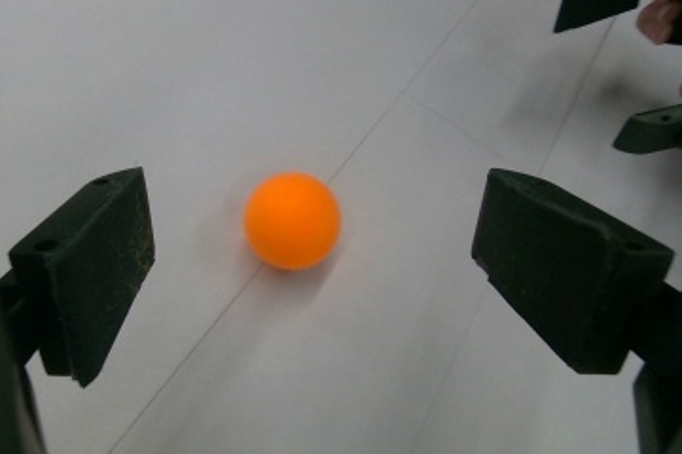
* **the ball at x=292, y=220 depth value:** 15.4 cm
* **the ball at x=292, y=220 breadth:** 3.8 cm
